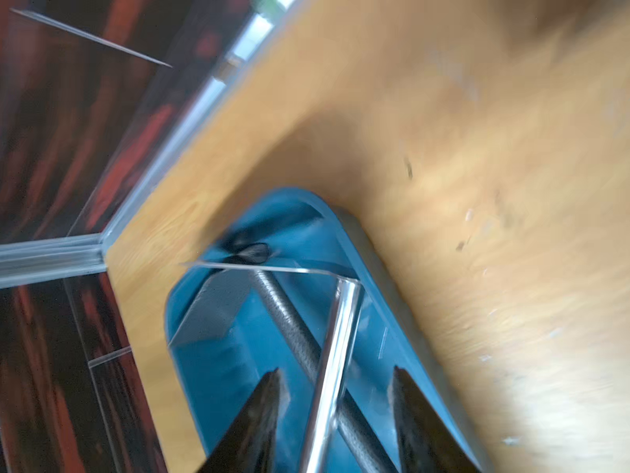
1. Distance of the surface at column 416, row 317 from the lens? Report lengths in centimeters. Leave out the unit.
21.9
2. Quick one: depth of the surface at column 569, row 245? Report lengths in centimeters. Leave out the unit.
16.2
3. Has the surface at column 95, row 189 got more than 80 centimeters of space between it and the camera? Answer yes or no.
no
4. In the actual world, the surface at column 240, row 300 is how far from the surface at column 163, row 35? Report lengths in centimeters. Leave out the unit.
26.9
